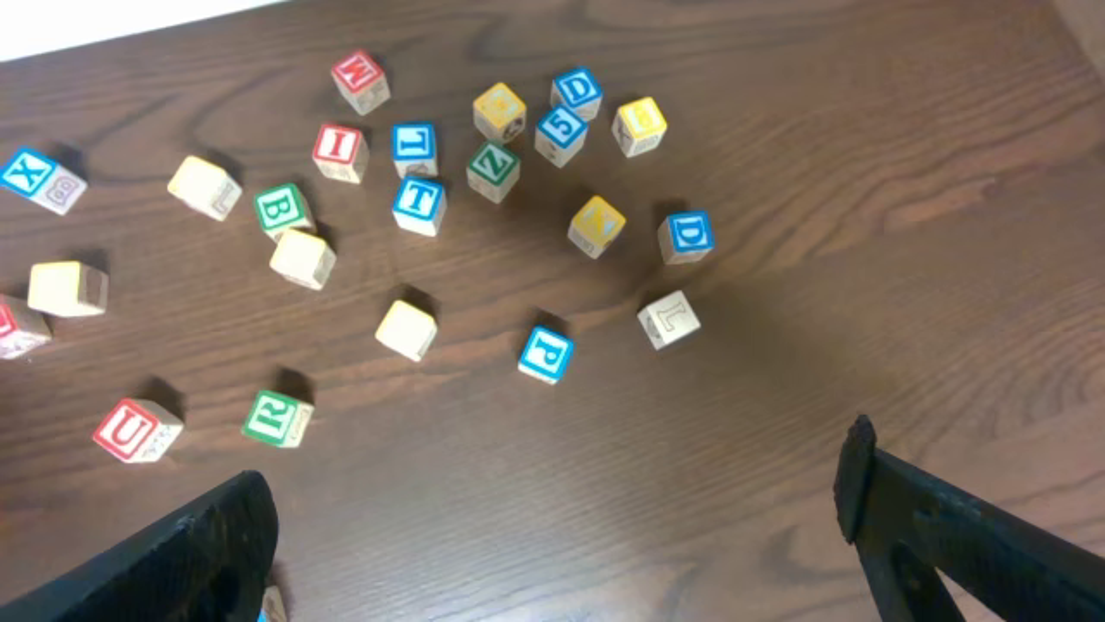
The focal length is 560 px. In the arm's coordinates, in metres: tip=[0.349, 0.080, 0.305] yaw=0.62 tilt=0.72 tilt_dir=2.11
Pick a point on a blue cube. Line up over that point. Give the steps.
Blue cube: pixel (544, 353)
Where the gripper would land: (517, 485)
Gap right in the image ≈ 0.016 m
Gap up in the image ≈ 0.088 m
Image right, in the arm's axes = (cos(yaw), sin(yaw)) = (cos(0.62), sin(0.62)) = (0.814, 0.581)
Image up, in the arm's axes = (-sin(yaw), cos(yaw)) = (-0.581, 0.814)
Move = gap right × image right + gap up × image up = 0.016 × (0.814, 0.581) + 0.088 × (-0.581, 0.814) = (-0.038, 0.081) m
Target = tip + move = (0.349, 0.080) + (-0.038, 0.081) = (0.311, 0.161) m
Length of the move = √((-0.038)² + 0.081²) = 0.089 m
Lined up before moving (within 0.02 m)? 0.089 ≥ 0.02, so no
